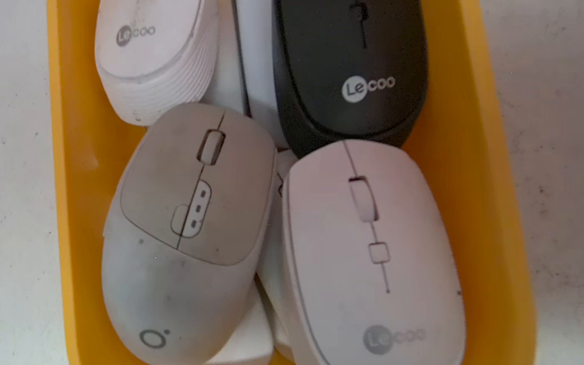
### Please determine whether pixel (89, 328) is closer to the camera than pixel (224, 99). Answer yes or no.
Yes

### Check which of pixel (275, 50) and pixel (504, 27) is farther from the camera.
Pixel (504, 27)

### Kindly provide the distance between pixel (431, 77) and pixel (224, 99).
92 mm

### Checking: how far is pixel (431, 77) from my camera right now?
181 mm

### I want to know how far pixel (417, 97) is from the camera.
180 mm

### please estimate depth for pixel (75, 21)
180 mm

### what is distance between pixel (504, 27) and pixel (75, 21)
212 mm

